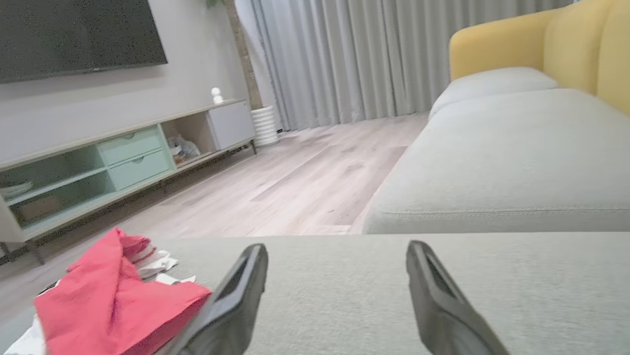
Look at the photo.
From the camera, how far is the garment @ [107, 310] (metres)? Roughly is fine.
Roughly 0.32 metres from the viewpoint.
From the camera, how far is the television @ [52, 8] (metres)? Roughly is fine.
Roughly 2.09 metres from the viewpoint.
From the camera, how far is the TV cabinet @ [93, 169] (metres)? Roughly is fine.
Roughly 2.01 metres from the viewpoint.
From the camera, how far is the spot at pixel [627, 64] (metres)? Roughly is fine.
Roughly 0.96 metres from the viewpoint.
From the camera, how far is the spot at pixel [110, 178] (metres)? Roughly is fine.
Roughly 2.05 metres from the viewpoint.
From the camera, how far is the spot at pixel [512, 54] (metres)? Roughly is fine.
Roughly 2.39 metres from the viewpoint.
